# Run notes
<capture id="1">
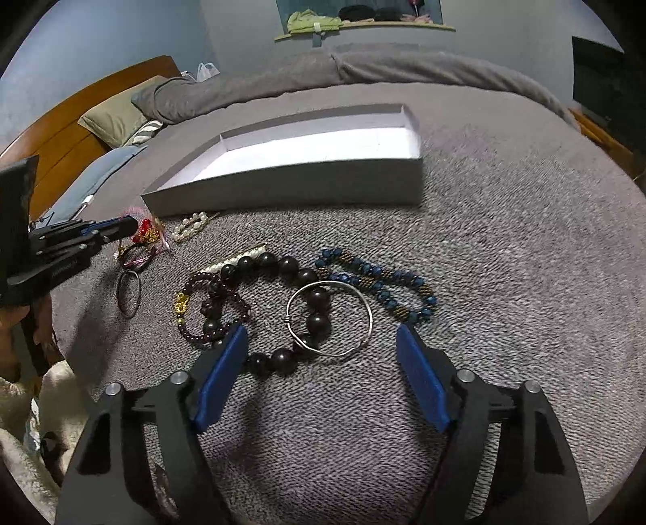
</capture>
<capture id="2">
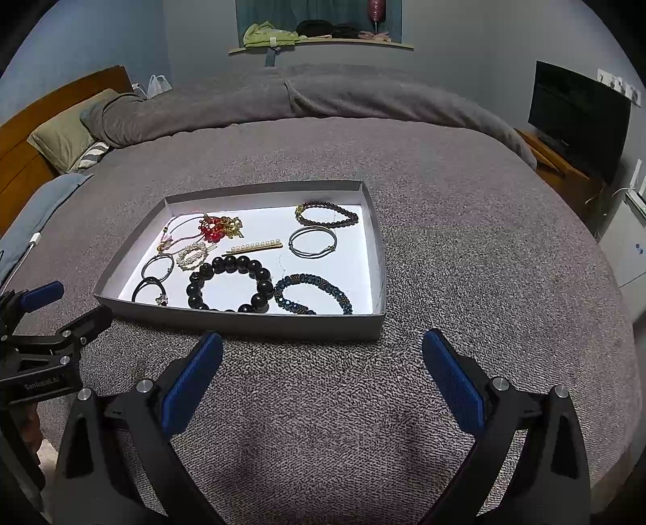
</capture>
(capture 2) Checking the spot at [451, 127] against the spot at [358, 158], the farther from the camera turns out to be the spot at [451, 127].
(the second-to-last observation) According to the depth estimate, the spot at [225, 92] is 766 millimeters from the camera.
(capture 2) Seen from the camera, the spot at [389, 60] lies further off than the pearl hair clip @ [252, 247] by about 1285 millimeters.
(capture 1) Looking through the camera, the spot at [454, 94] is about 425 millimeters away.
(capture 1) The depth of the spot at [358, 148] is 253 millimeters.
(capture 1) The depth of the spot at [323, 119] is 301 millimeters.
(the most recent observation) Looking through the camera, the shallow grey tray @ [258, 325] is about 173 millimeters away.
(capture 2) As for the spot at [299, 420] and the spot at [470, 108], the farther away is the spot at [470, 108].
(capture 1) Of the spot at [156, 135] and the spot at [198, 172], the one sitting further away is the spot at [156, 135].
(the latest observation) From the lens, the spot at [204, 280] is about 237 millimeters away.
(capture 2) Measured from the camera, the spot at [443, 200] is 311 millimeters away.
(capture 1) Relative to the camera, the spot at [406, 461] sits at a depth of 86 millimeters.
